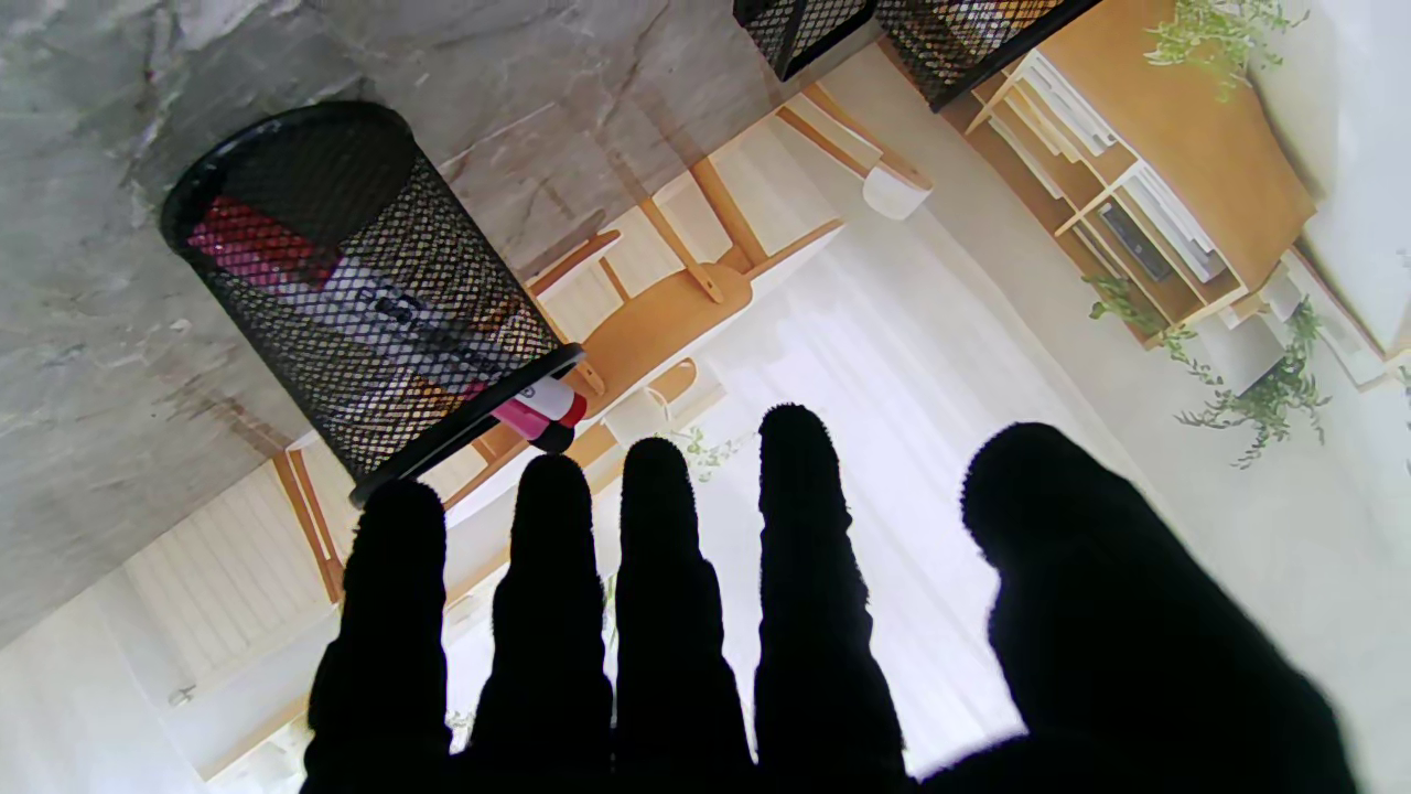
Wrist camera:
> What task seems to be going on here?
The black robotic or gloved hand seems to be reaching towards a mesh holder with markers in it, perhaps to pick something up.
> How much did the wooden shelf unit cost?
I can't tell the price of the shelf unit from a photo.
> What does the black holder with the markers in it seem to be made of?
It seems to be made of black metal mesh.
> The cup at x=364, y=286 — how wide is it in reality? Tell me briefly.
Close to 10.1 cm.
> Work out how far the cup at x=364, y=286 is from the camera's viewpoint. Tell me briefly.
About 17.9 cm from the camera.
